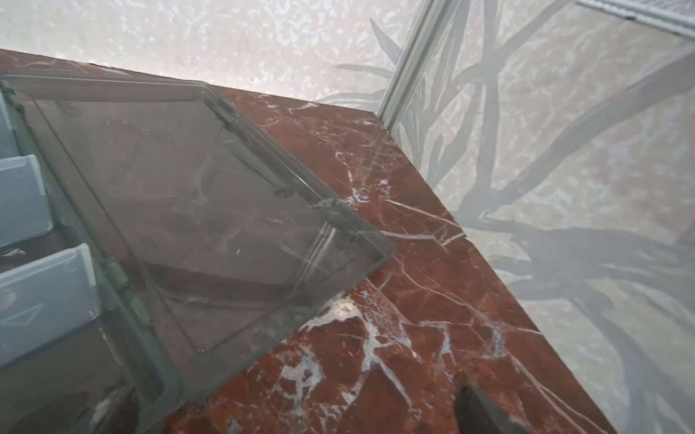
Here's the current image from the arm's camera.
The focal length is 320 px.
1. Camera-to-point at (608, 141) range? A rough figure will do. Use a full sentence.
Relative to the camera, the point at (608, 141) sits at a depth of 33 centimeters.
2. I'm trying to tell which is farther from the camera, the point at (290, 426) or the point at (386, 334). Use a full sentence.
Of the pair the point at (290, 426) and the point at (386, 334), the one farther out is the point at (386, 334).
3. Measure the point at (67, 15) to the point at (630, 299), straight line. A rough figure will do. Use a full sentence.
The point at (67, 15) and the point at (630, 299) sit about 63 centimeters from each other.
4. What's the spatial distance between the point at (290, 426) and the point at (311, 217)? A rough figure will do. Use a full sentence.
The 3D distance between the point at (290, 426) and the point at (311, 217) comes to 16 centimeters.
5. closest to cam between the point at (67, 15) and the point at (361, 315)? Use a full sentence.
Out of the point at (67, 15) and the point at (361, 315), closest to the camera is the point at (361, 315).
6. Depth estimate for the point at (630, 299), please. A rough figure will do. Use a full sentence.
The distance between the camera and the point at (630, 299) comes out to 30 centimeters.
